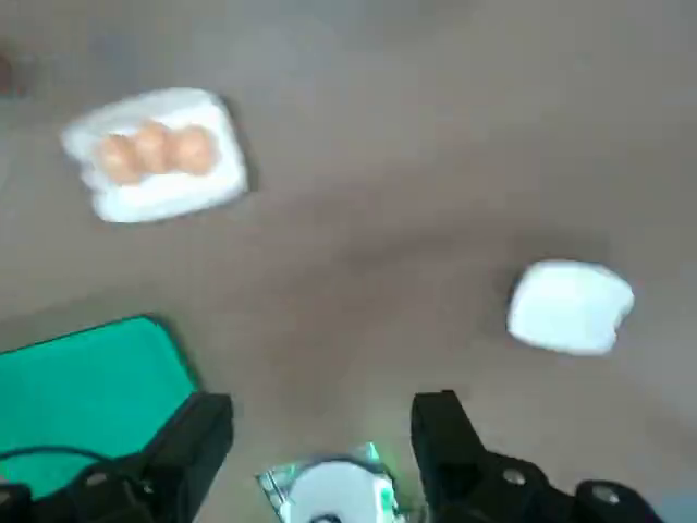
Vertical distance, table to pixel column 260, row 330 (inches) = 0.0
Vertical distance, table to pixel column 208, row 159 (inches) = 1.2
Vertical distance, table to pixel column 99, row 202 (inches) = 0.9
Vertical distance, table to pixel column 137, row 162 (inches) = 1.1
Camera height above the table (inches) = 20.2
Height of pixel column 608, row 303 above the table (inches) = 1.2
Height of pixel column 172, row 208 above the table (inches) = 0.8
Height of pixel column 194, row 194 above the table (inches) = 0.8
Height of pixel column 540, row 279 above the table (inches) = 1.2
